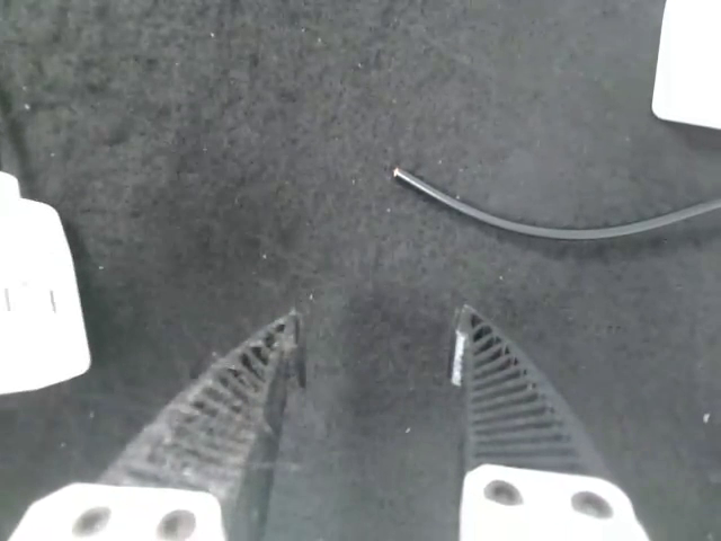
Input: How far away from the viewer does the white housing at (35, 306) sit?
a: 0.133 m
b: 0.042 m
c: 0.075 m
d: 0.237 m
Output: a
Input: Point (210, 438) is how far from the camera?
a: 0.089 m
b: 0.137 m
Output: a
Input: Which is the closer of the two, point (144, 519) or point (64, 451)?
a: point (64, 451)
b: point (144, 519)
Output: b
